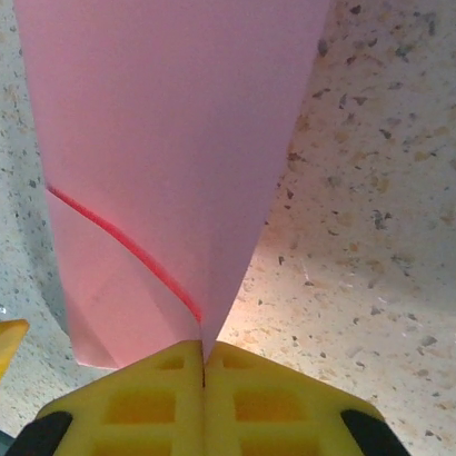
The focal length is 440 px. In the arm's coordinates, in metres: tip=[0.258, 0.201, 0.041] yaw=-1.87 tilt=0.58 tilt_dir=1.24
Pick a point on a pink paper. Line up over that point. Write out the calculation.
Pink paper: pixel (170, 41)
Spot straight below the gripper: (270, 286)
Offset right in the picture ≈ -0.028 m
Offset up in the picture ≈ 0.061 m
Picture right, in the arm's axes = (cos(yaw), sin(yaw)) = (cos(-1.87), sin(-1.87)) = (-0.295, -0.956)
Picture up, in the arm's axes = (-sin(yaw), cos(yaw)) = (0.956, -0.295)
Move = offset right · picture right + offset up · picture up = -0.028 · (-0.295, -0.956) + 0.061 · (0.956, -0.295) = (0.067, 0.009) m
New position = tip + move = (0.258, 0.201) + (0.067, 0.009) = (0.325, 0.210) m
Length of the move = √(0.067² + 0.009²) = 0.068 m
Lined up before moving (within 0.02 m)? 0.068 ≥ 0.02, so no
